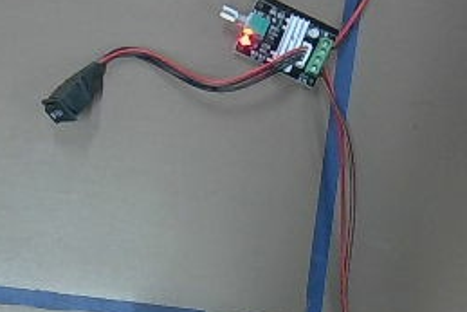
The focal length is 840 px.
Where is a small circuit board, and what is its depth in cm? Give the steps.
Pixel: (273, 29)
Endpoints: (238, 18), (328, 60)
Apparent span = √((328 - 238)² + (60 - 18)²) = 99 px
Physical span ≈ 5.5 cm
Distance = focal length · physical span / apparent span = 840 · 5.5 / 99 = 46.7 cm
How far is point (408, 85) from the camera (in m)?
0.476
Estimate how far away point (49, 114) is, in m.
0.458
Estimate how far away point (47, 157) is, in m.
0.475
